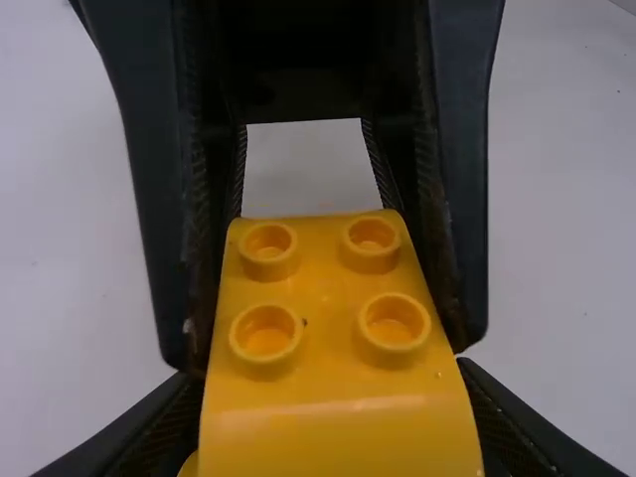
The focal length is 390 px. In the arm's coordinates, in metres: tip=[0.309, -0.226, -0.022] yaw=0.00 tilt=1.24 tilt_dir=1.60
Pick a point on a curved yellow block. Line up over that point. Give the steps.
Curved yellow block: at (318, 299)
Where the gripper would land: (328, 383)
Offset right in the image ≈ 0.003 m
Offset up in the image ≈ -0.008 m (as if seen from straight overhead; perspective puts the point's pixel above the landing spot)
Image right, in the arm's axes = (cos(yaw), sin(yaw)) = (cos(0.00), sin(0.00)) = (1.000, 0.000)
Image up, in the arm's axes = (-sin(yaw), cos(yaw)) = (0.000, 1.000)
Move = offset right × image right + offset up × image up = 0.003 × (1.000, 0.000) + (-0.008) × (0.000, 1.000) = (0.003, -0.008) m
Goal = tip + move = (0.309, -0.226) + (0.003, -0.008) = (0.312, -0.234) m
Distance to move = √(0.003² + (-0.008)²) = 0.009 m
Lined up to begin with (within 0.02 m)? 0.009 < 0.02, so yes
